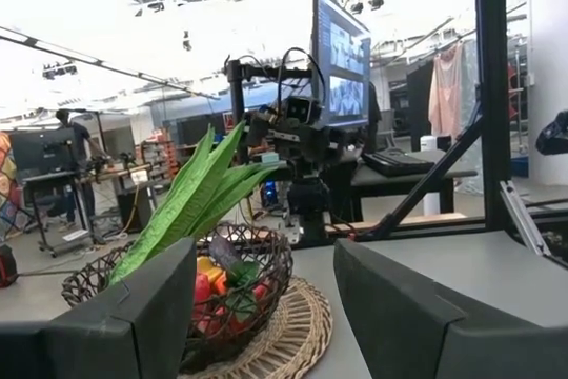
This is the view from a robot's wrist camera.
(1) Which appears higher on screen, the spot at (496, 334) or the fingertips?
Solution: The fingertips are higher in the picture.
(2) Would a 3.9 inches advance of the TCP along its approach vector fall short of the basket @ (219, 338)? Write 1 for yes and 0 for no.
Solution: 1
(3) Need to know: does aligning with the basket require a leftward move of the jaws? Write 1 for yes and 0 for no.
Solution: 1
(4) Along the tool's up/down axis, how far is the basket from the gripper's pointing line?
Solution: Jog 7.8 inches down.
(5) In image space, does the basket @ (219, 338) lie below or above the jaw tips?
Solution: In the picture, the basket @ (219, 338) is below the jaw tips.
